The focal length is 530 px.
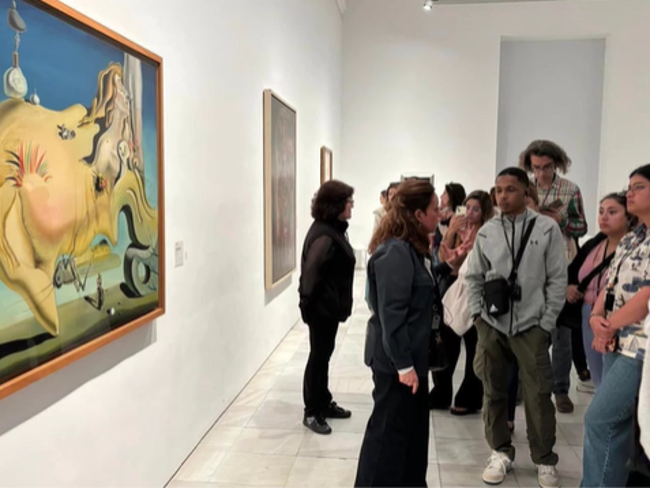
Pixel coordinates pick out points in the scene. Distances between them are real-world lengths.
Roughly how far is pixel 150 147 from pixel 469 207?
225 centimetres

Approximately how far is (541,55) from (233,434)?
32.4ft

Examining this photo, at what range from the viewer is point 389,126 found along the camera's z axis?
10.5 metres

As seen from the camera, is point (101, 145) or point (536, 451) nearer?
point (101, 145)

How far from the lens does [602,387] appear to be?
2136mm

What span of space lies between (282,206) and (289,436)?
8.06 ft

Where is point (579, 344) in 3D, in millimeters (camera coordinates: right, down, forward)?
(2234, 879, 4634)

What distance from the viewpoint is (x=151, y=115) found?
242cm

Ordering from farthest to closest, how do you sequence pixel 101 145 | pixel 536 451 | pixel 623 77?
pixel 623 77, pixel 536 451, pixel 101 145

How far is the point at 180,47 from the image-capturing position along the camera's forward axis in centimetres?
281

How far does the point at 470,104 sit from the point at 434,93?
2.43 feet

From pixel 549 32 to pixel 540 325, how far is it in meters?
9.13

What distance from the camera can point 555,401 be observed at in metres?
4.05

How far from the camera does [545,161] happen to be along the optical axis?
3.77 meters

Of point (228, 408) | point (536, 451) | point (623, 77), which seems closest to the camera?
point (536, 451)

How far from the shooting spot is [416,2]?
401 inches

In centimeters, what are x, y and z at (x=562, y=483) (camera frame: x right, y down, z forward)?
(130, 131, 289)

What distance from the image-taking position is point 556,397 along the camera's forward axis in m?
4.00

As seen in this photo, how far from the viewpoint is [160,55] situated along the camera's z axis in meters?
2.57

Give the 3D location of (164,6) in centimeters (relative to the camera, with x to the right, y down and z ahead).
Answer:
(-79, -117, 260)

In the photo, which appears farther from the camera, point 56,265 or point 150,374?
point 150,374

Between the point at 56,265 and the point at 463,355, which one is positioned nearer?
the point at 56,265

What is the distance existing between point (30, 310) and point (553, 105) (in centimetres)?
1076
